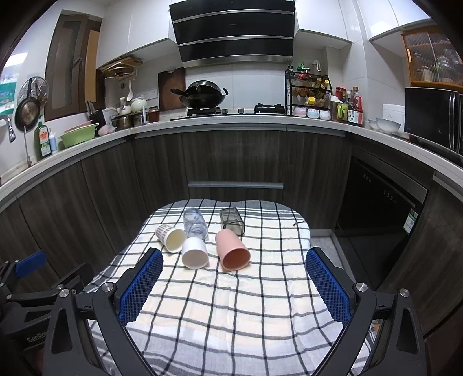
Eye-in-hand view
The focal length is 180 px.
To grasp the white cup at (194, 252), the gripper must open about 0.063 m.
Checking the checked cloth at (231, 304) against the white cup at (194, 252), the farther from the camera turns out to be the white cup.
